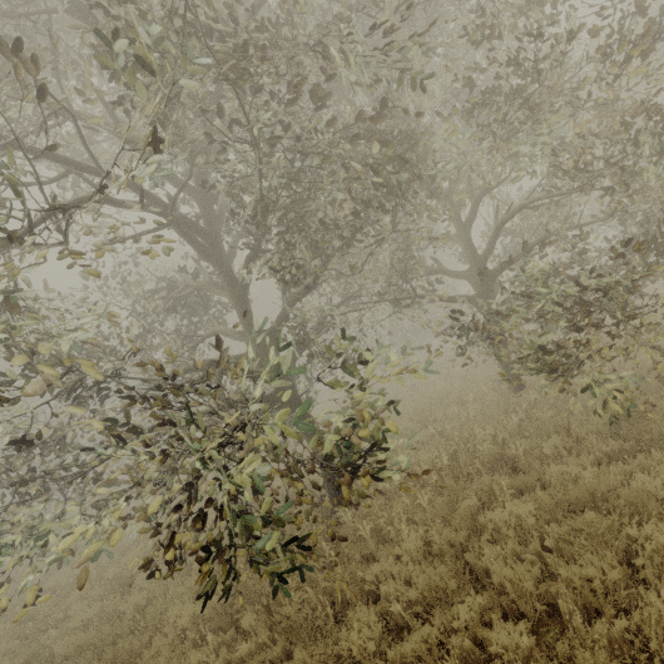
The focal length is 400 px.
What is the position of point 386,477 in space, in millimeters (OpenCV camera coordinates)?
(734, 1947, 5182)

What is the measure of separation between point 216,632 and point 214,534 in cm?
443

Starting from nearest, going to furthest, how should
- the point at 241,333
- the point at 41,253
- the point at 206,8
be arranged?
the point at 41,253 < the point at 206,8 < the point at 241,333

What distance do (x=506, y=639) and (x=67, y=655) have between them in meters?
8.73

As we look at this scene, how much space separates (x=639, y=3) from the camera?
5.54 m

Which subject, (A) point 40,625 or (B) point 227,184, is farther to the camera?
(A) point 40,625

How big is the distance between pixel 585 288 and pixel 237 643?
7360 millimetres

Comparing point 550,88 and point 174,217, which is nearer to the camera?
point 550,88

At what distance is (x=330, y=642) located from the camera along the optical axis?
4.99 meters

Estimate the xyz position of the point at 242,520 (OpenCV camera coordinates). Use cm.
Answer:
(-74, 159, 335)

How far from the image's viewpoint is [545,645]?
3.80 meters

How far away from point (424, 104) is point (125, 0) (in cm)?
533

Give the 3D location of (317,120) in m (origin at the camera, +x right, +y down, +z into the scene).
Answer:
(-0.19, -3.11, 6.16)

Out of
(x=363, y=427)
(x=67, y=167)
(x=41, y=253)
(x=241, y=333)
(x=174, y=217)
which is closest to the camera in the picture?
(x=41, y=253)

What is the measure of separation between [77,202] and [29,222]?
69.3 inches

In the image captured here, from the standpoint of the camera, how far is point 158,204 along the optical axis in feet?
26.2

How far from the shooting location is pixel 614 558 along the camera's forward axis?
4104mm

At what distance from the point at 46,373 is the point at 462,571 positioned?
515cm

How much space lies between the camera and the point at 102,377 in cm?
395

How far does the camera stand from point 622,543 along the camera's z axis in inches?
162

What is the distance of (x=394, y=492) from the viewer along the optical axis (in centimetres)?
826

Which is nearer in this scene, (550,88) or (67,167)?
(550,88)

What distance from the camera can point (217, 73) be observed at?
4.58 meters
